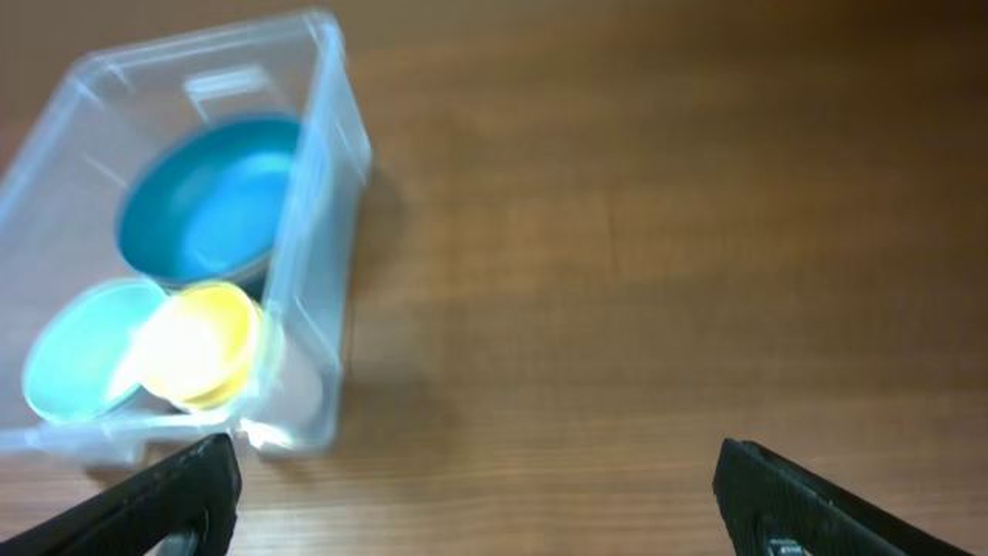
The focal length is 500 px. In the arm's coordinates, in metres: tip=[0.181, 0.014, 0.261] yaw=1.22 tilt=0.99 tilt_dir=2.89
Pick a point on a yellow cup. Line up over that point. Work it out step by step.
Yellow cup: pixel (193, 349)
Where the gripper would land: (550, 551)
Gap right in the image: about -0.203 m
Gap up in the image: about 0.099 m
Image right, in the arm's axes = (cos(yaw), sin(yaw)) = (cos(1.22), sin(1.22)) = (0.344, 0.939)
Image up, in the arm's axes = (-sin(yaw), cos(yaw)) = (-0.939, 0.344)
Move = gap right * image right + gap up * image up = -0.203 * (0.344, 0.939) + 0.099 * (-0.939, 0.344) = (-0.163, -0.157) m
Target = tip + move = (0.181, 0.014) + (-0.163, -0.157) = (0.018, -0.143) m
Length of the move = sqrt((-0.163)^2 + (-0.157)^2) = 0.226 m
Lined up before the move (within 0.02 m)? 0.226 >= 0.02, so no
